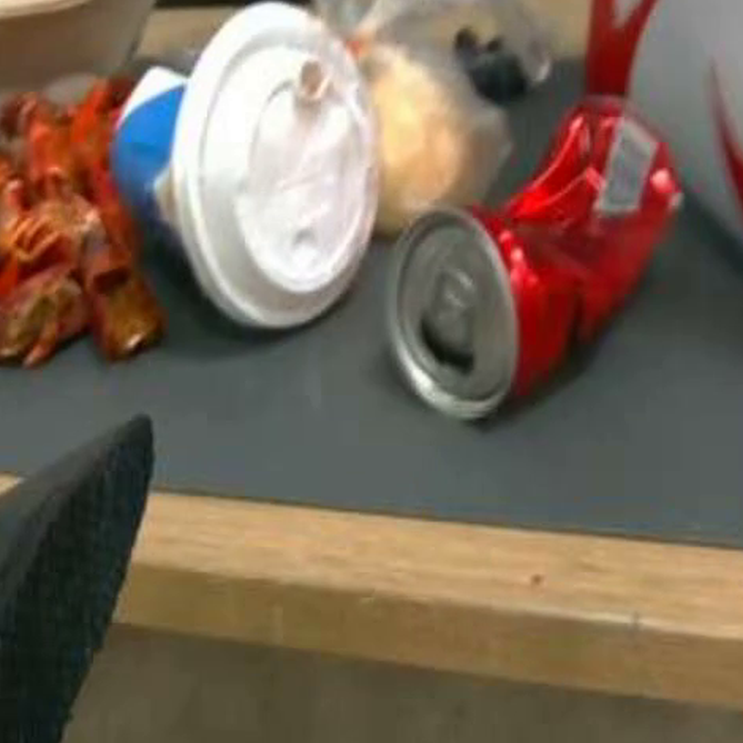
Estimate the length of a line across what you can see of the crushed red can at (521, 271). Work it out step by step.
Real size ~ 13.2 cm
Opposite edges: (396, 366), (671, 159)
Size in pixels = sqrt((671 - 396)**2 + (366 - 159)**2) = 344 px
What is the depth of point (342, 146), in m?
0.295
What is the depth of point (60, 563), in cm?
9.6
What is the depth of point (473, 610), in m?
0.213
